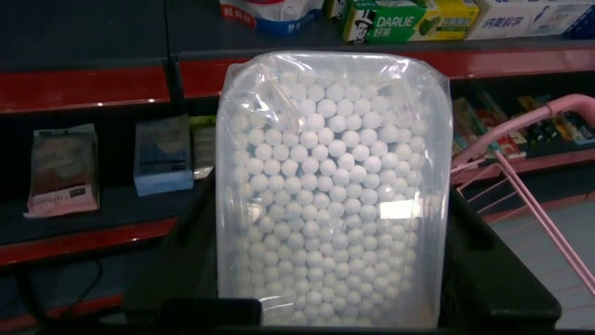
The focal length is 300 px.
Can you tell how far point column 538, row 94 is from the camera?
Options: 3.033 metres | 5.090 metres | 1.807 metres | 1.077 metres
1.077 metres

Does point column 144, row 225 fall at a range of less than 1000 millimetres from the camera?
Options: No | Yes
Yes

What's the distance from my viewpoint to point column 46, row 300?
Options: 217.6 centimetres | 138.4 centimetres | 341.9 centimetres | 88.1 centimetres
88.1 centimetres

